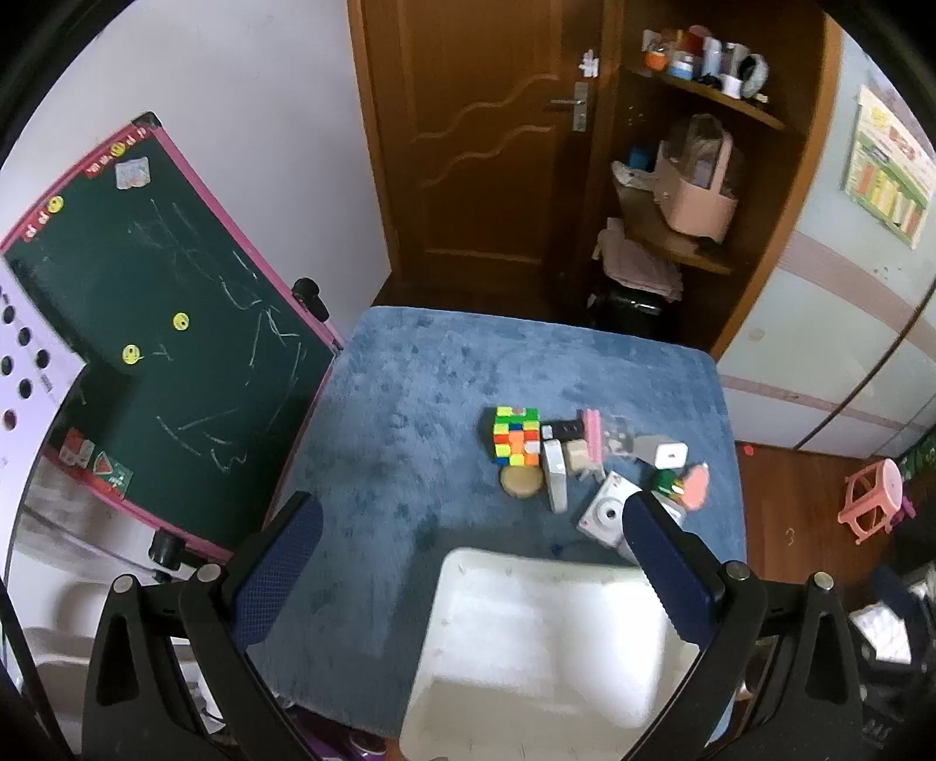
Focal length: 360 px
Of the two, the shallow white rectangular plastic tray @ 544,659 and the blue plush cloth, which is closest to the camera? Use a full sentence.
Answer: Comparing the shallow white rectangular plastic tray @ 544,659 and the blue plush cloth, the smaller distance from the camera belongs to the shallow white rectangular plastic tray.
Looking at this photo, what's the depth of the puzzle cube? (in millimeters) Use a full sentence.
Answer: The distance between the lens and the puzzle cube is 415mm.
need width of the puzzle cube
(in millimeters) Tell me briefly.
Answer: Measured across, the puzzle cube comes to 56mm.
